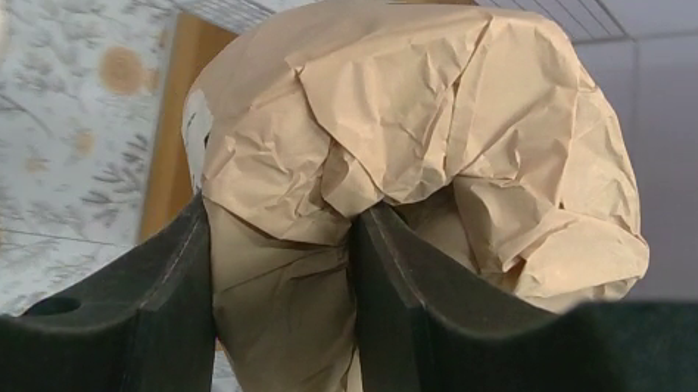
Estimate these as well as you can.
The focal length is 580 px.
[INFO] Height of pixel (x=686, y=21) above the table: 33.7 centimetres
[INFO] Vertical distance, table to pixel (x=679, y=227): 33.9 centimetres
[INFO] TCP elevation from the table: 32.7 centimetres
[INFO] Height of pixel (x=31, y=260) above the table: 0.0 centimetres
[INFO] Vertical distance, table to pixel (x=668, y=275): 33.2 centimetres
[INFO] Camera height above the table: 43.2 centimetres
